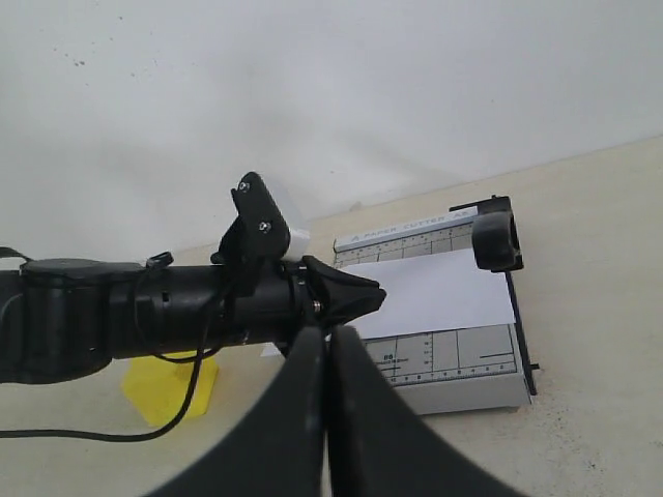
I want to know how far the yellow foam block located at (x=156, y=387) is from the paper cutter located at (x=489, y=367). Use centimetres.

30.3 centimeters

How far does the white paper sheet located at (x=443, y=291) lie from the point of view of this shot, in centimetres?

45.2 centimeters

